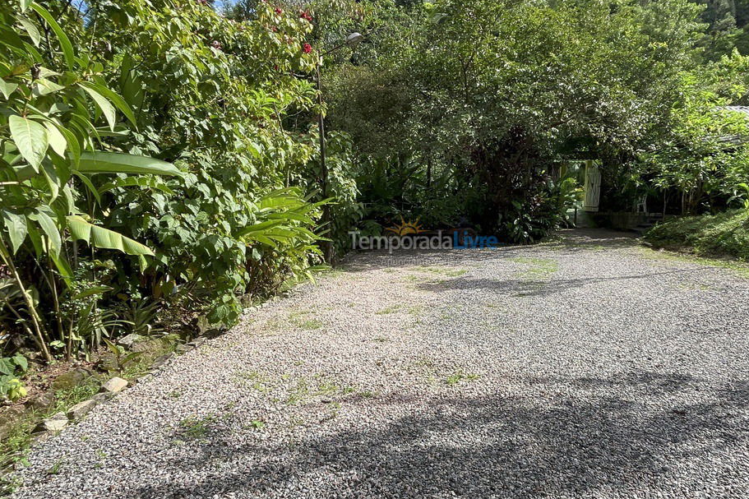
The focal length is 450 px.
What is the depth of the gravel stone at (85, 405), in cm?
240.8
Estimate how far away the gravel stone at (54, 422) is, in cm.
223.8
